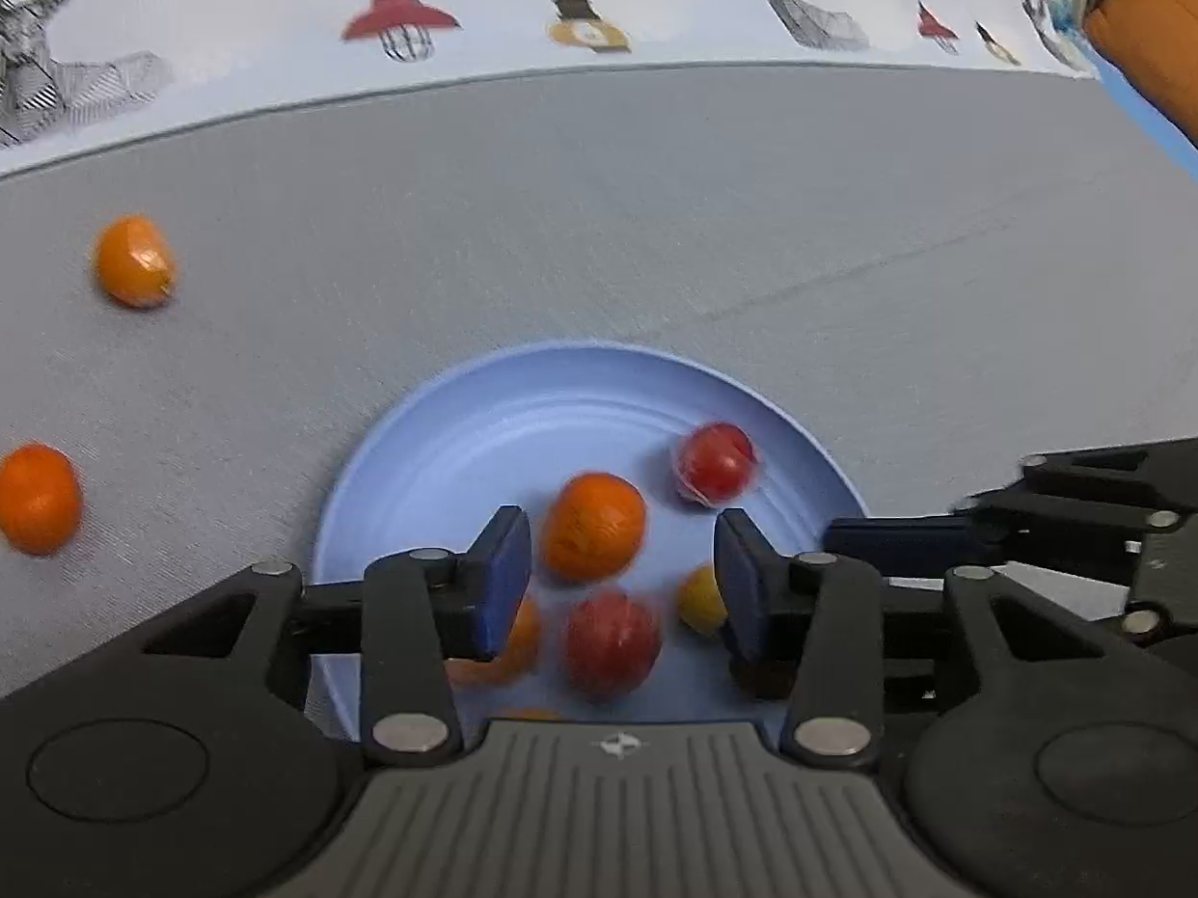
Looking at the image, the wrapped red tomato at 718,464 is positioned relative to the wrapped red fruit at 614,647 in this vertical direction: up.
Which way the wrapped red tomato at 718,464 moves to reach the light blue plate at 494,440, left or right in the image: left.
